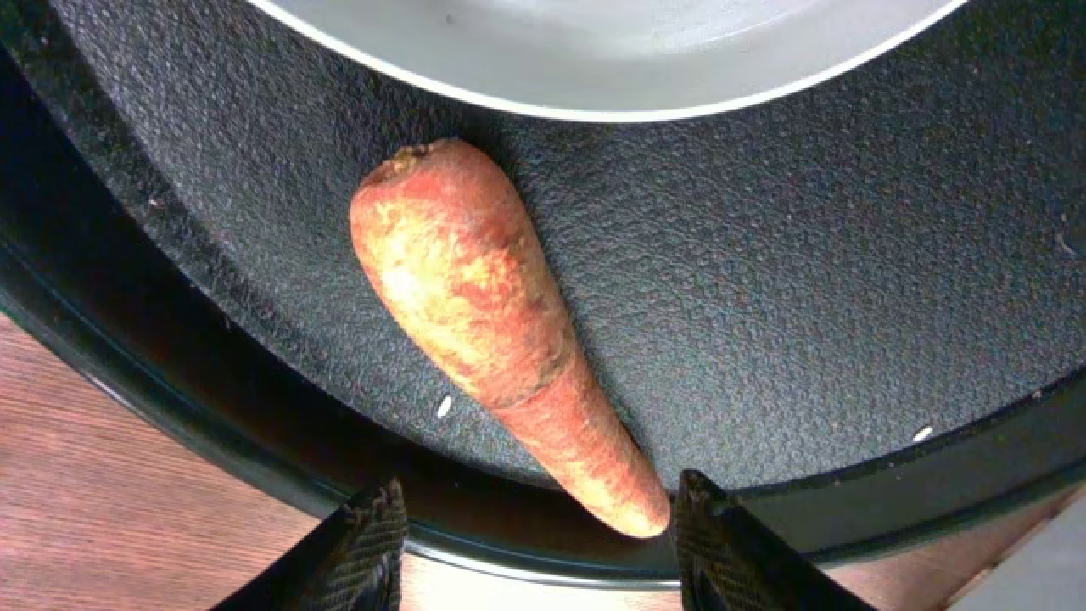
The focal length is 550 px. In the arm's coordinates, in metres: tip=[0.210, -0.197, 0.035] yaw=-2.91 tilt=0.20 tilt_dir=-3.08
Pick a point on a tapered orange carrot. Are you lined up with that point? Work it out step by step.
Tapered orange carrot: pixel (492, 323)
Where the gripper would land: (519, 421)
Gap right in the image ≈ -0.006 m
Gap up in the image ≈ 0.027 m
Image right, in the arm's axes = (cos(yaw), sin(yaw)) = (cos(-2.91), sin(-2.91)) = (-0.973, -0.230)
Image up, in the arm's axes = (-sin(yaw), cos(yaw)) = (0.230, -0.973)
Move = gap right * image right + gap up * image up = -0.006 * (-0.973, -0.230) + 0.027 * (0.230, -0.973) = (0.012, -0.025) m
Target = tip + move = (0.210, -0.197) + (0.012, -0.025) = (0.222, -0.222) m
Distance to move = sqrt(0.012^2 + (-0.025)^2) = 0.028 m
Lined up (within 0.02 m)? 0.028 >= 0.02, so no
